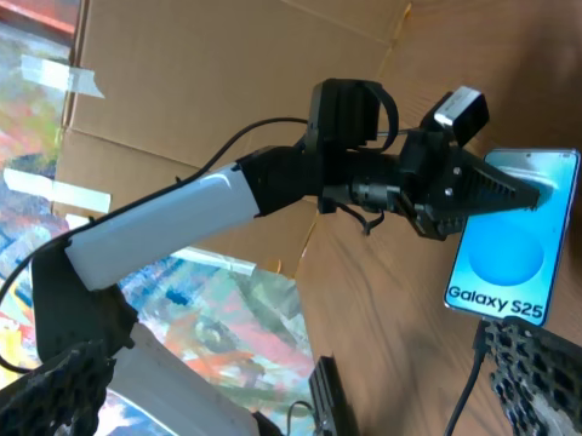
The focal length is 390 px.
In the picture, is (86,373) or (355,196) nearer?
(86,373)

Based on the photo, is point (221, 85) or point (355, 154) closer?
point (355, 154)

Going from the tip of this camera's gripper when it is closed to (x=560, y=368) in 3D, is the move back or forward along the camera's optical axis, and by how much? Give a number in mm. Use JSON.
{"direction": "back", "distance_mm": 25}

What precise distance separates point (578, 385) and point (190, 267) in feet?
3.32

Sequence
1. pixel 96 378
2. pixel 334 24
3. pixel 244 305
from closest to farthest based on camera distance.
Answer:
pixel 96 378
pixel 334 24
pixel 244 305

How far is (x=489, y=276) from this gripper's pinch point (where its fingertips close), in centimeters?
25.6

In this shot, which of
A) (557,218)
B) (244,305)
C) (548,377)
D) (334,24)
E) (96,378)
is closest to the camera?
(548,377)

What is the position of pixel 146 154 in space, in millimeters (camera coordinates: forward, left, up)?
(848, 315, 139)

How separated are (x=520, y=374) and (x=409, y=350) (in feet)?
1.43

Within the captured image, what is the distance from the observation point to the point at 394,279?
56.0 centimetres

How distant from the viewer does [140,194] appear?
2.903 ft

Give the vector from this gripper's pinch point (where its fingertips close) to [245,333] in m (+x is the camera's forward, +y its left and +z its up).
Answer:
(1.028, 0.128, -0.296)

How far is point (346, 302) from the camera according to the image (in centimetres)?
68.6

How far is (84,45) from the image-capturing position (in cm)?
74.9

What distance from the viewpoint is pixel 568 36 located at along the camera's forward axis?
0.38 metres

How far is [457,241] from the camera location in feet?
1.48

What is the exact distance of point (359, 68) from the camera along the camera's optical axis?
814 mm

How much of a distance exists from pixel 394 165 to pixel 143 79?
62.9cm

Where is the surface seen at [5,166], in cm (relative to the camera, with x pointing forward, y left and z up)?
(84.3, 62.7, 11.3)

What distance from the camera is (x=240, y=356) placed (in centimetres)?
115.8

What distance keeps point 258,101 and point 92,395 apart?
78.0 centimetres

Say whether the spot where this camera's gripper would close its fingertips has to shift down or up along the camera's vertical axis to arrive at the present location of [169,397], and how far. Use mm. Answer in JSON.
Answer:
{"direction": "down", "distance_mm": 144}

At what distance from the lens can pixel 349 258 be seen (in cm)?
72.4

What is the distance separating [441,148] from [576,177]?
99 mm

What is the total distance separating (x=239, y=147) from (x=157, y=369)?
56.3cm

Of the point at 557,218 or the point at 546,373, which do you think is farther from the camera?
the point at 557,218

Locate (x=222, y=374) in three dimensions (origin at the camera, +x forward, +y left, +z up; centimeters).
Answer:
(118.0, 20.7, -47.3)
